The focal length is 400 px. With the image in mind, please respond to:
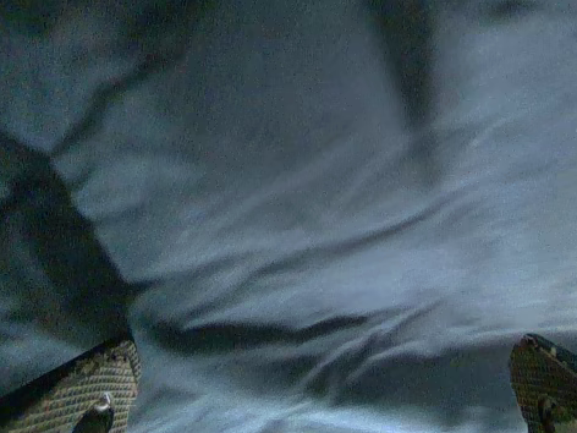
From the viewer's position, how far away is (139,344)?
0.454ft

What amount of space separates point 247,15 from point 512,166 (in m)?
0.158

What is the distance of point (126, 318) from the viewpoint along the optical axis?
0.131 meters

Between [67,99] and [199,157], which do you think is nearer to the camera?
[67,99]

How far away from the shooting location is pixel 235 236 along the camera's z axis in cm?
13.8

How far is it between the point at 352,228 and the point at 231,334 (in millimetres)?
64

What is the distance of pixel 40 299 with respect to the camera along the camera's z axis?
115mm

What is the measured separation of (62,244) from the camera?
0.111m

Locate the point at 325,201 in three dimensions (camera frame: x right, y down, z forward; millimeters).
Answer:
(14, -6, 150)

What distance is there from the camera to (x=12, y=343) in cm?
11.7

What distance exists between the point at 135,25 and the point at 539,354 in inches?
4.63

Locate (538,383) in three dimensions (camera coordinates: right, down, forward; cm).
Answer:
(5.3, 3.6, 7.9)

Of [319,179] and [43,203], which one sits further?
[319,179]

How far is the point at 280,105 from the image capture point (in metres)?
0.123

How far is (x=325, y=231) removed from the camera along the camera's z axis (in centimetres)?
15.7

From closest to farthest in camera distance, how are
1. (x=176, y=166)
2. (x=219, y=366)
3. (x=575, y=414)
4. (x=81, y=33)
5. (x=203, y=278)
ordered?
(x=575, y=414) → (x=81, y=33) → (x=176, y=166) → (x=203, y=278) → (x=219, y=366)

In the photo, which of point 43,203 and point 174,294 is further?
point 174,294

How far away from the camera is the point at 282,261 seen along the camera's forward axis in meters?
0.153

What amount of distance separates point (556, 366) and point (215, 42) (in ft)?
0.359

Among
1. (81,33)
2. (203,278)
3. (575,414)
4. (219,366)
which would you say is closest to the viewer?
(575,414)

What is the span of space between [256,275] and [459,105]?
10.9 cm

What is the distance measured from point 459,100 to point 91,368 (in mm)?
157

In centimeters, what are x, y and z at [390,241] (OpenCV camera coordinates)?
(4.7, 1.2, 18.1)
